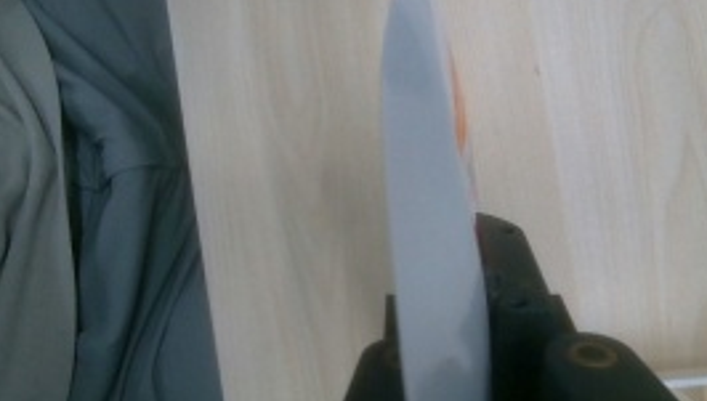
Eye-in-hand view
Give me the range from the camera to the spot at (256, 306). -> Around 12.2 in.
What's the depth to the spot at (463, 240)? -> Around 3.1 in.
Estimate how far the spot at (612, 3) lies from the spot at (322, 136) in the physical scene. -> Around 6.6 in.
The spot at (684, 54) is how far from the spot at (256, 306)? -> Around 10.3 in.
